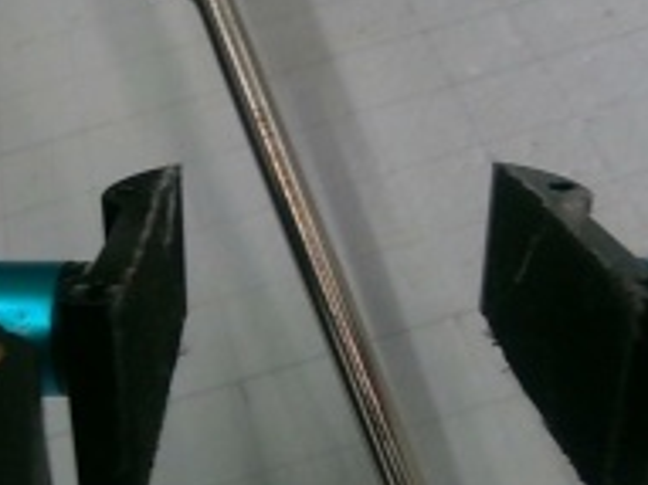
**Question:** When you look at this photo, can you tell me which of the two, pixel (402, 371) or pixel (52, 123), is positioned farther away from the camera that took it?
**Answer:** pixel (52, 123)

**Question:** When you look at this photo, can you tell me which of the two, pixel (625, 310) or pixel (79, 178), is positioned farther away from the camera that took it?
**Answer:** pixel (79, 178)

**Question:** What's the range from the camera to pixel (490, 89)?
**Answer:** 0.188 m

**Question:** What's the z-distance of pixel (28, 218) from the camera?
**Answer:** 0.180 m

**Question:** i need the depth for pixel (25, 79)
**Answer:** 0.203 m

